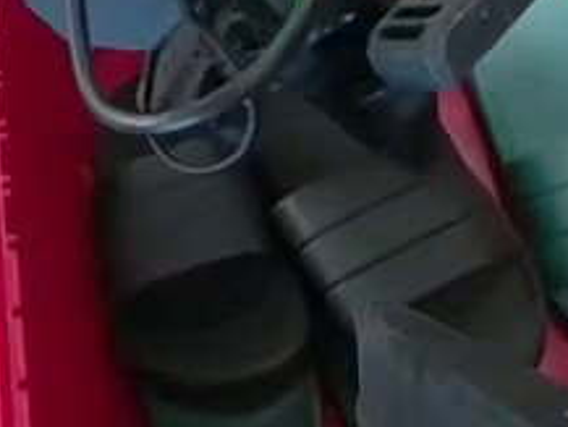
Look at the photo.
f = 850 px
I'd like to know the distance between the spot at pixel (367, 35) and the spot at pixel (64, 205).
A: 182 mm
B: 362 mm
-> A
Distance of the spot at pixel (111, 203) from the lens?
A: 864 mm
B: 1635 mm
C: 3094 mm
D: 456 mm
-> D
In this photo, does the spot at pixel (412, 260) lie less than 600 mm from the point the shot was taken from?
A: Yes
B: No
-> A
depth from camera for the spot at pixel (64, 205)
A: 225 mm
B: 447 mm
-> B
